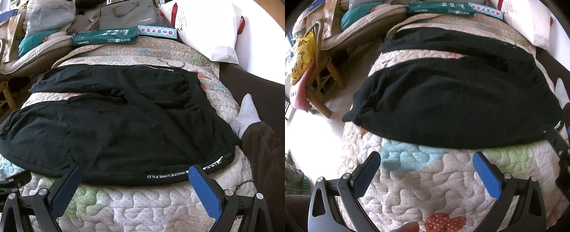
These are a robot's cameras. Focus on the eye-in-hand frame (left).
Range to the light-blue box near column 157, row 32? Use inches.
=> About 22.1 inches.
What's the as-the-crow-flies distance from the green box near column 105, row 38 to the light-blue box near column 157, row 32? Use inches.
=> About 10.5 inches.
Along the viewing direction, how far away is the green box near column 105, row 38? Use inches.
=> About 19.3 inches.
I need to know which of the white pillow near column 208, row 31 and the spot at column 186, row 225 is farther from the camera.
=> The white pillow near column 208, row 31.
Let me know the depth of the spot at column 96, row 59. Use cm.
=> About 45.5 centimeters.
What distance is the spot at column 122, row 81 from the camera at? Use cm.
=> About 30.9 centimeters.
